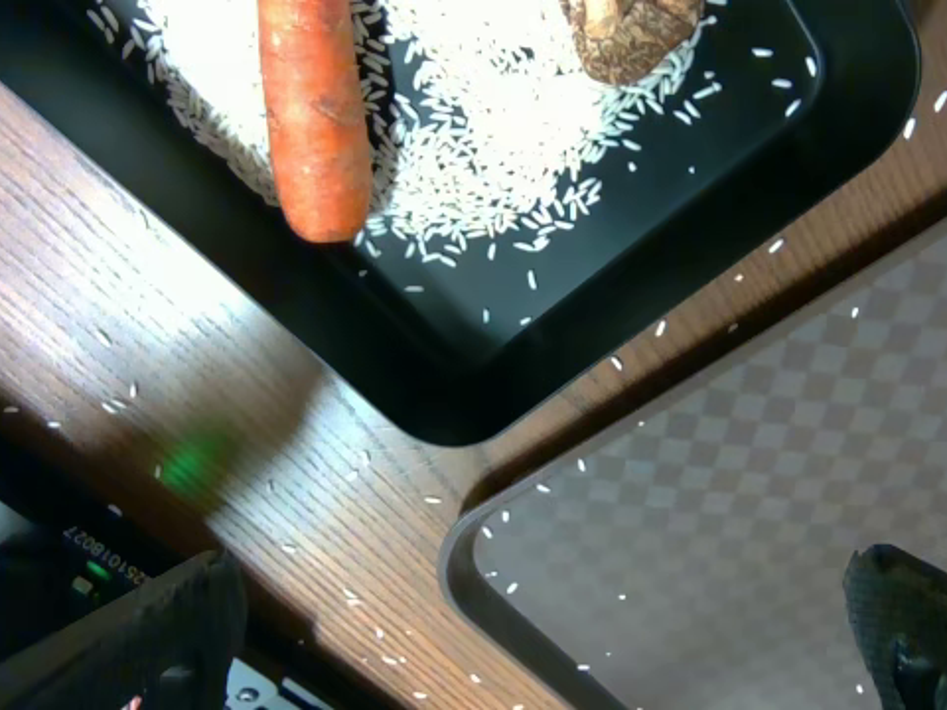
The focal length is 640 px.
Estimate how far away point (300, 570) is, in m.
0.298
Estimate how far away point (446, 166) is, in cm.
21.0
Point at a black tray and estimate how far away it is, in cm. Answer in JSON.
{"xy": [452, 375], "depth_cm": 24.2}
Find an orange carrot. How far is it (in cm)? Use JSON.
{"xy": [316, 119], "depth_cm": 17.8}
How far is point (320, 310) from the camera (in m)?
0.211
